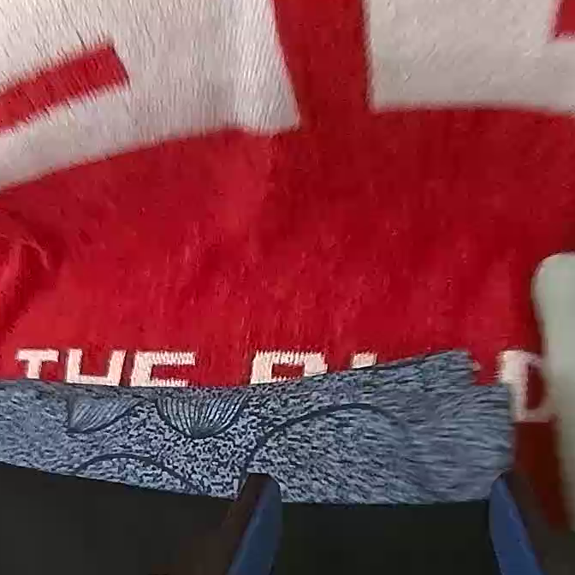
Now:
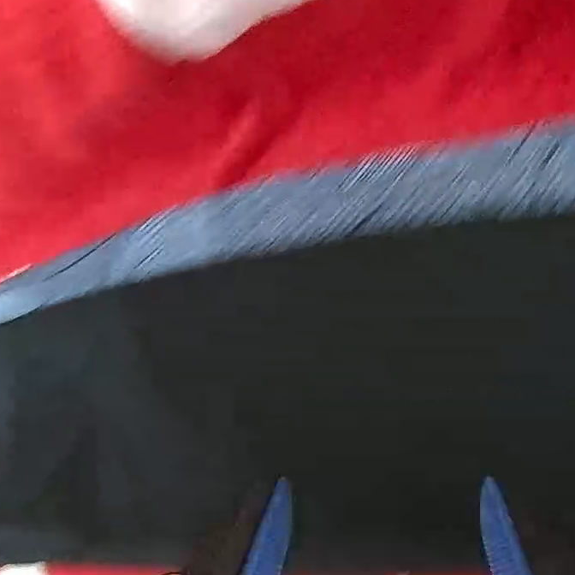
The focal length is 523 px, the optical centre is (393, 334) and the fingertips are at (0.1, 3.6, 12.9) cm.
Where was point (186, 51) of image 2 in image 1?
out of view
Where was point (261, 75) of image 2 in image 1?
[16, 232]
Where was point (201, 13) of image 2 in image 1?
out of view
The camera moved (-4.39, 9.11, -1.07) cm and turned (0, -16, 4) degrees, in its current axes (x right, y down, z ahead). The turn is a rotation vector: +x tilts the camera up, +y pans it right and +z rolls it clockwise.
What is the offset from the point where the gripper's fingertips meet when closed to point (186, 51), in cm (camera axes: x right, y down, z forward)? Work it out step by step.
Same point in image 1: out of view, so can't triangulate
Depth by eye ≈ 19.6 cm
Right of the camera ≈ -9.3 cm
Down from the camera ≈ -12.7 cm
From the fingertips = (right, down, depth) - fingertips = (-9.3, -12.7, 19.6) - (0.1, 3.6, 12.9) = (-9.4, -16.3, 6.7) cm
Between the fingers? no
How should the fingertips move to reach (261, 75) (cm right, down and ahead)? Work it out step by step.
Same point in image 1: (16, 232)
Lens distortion: too large to triangulate
Depth by eye ≈ 21.4 cm
Right of the camera ≈ -6.1 cm
Down from the camera ≈ -11.9 cm
From the fingertips = (right, down, depth) - fingertips = (-6.1, -11.9, 21.4) - (0.1, 3.6, 12.9) = (-6.2, -15.5, 8.5) cm
Between the fingers? no
